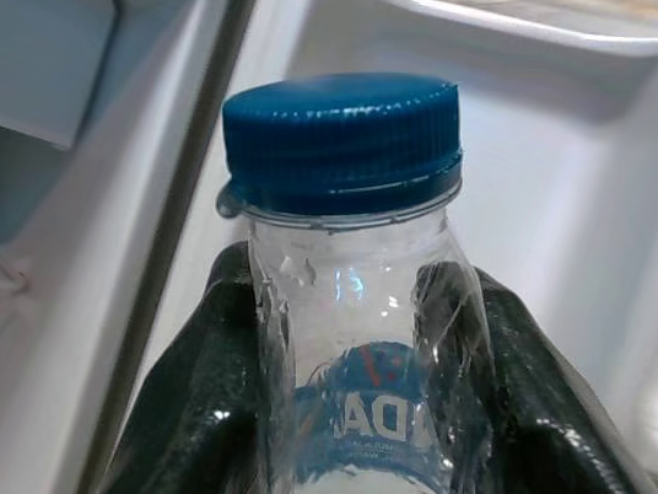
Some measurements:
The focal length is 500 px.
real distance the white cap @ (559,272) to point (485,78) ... Not in the image.
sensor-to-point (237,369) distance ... 63 millimeters.
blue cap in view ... Yes.
